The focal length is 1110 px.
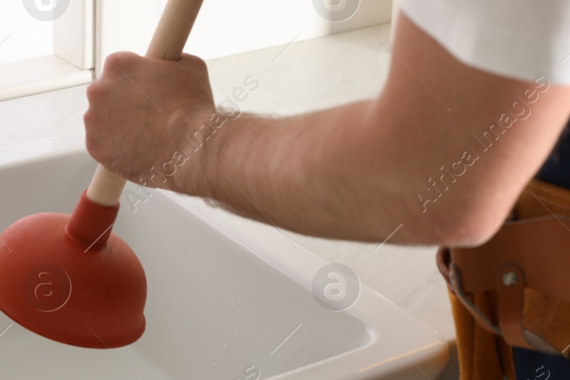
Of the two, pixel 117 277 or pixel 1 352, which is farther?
pixel 1 352

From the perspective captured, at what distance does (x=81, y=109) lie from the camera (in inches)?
51.4

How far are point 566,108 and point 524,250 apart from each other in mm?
226

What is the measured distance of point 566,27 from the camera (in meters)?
0.48

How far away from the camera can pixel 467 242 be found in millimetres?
570

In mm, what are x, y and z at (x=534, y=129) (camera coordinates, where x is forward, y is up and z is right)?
(510, 28, 112)

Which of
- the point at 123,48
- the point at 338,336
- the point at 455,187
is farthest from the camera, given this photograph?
the point at 123,48

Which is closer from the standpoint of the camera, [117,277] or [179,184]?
[179,184]

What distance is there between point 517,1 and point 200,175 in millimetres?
243

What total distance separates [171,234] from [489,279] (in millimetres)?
457

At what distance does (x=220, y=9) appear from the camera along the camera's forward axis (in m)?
1.48

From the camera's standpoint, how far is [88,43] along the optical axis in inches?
54.5

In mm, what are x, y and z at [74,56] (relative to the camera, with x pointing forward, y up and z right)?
(1398, 171, -269)

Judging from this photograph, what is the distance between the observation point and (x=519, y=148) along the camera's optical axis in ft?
1.69

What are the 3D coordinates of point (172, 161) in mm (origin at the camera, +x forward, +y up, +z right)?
(681, 17, -69)

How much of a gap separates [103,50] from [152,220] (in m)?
0.33

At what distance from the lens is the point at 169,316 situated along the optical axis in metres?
1.13

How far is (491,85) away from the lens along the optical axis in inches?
19.5

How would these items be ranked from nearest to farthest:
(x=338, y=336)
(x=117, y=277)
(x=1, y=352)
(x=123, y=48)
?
(x=117, y=277), (x=338, y=336), (x=1, y=352), (x=123, y=48)

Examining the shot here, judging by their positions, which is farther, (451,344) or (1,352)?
(1,352)

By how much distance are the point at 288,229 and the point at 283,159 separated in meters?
0.05

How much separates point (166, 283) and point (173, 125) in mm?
475

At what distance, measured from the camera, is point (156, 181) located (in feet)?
2.29
